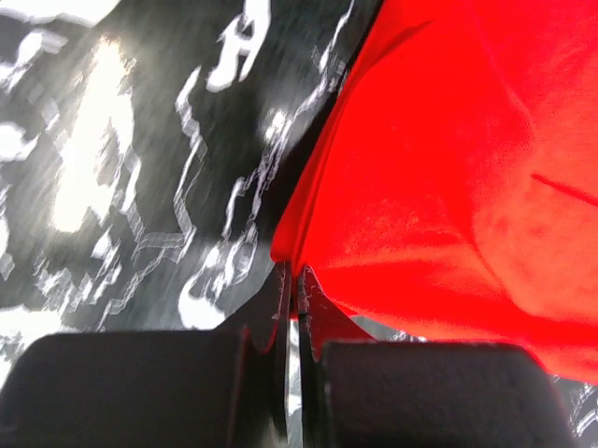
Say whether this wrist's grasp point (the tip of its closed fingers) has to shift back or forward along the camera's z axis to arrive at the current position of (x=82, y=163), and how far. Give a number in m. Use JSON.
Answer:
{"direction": "back", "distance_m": 0.018}

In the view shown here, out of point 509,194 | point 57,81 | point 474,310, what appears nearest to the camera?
point 57,81

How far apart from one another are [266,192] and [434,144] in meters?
0.07

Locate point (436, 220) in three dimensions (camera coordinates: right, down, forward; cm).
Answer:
(6.4, -0.3, 17.0)

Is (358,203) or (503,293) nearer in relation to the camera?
(358,203)

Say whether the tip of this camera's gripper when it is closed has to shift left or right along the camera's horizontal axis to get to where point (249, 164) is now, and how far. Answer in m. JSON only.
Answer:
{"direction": "left", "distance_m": 0.018}

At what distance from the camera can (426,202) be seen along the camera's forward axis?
16.6 cm

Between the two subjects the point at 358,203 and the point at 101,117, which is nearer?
the point at 101,117

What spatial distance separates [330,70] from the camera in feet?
0.45

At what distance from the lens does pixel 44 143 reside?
4.93 inches

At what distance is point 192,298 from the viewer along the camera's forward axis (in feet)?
0.55

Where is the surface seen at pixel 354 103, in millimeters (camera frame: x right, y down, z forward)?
(21, -49, 144)

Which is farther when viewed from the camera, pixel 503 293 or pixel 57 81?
pixel 503 293

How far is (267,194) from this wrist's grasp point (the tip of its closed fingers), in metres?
0.04

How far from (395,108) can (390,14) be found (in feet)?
0.11

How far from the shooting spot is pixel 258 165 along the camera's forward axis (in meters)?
0.15

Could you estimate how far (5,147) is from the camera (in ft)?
0.40

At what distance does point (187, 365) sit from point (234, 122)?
11.8 centimetres

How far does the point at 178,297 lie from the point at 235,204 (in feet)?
0.17

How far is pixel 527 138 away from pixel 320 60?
10.2 cm

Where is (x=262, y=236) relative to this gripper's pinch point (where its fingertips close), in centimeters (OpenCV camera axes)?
(-1.5, -1.5, 1.2)

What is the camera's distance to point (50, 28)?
112 mm

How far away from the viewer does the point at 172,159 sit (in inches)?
5.42

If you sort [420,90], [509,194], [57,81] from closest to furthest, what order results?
[57,81] < [420,90] < [509,194]

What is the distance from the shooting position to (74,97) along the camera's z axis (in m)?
0.12

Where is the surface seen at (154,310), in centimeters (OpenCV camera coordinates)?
(-6.6, 3.8, 16.4)

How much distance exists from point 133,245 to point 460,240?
148mm
